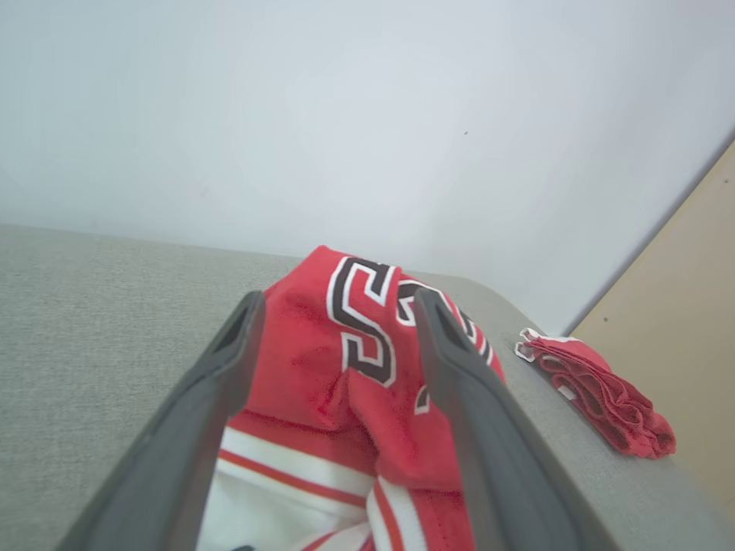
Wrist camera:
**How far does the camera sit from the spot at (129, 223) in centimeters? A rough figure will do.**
45 cm.

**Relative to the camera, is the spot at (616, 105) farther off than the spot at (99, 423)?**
Yes.

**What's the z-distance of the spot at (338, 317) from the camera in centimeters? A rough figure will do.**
13 cm.

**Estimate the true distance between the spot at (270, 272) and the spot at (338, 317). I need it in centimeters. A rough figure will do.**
25 cm.

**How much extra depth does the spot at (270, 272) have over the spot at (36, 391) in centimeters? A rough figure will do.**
21 cm.

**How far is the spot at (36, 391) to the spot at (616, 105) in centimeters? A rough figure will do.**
97 cm.

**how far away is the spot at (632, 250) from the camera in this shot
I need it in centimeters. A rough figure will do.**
111 cm.

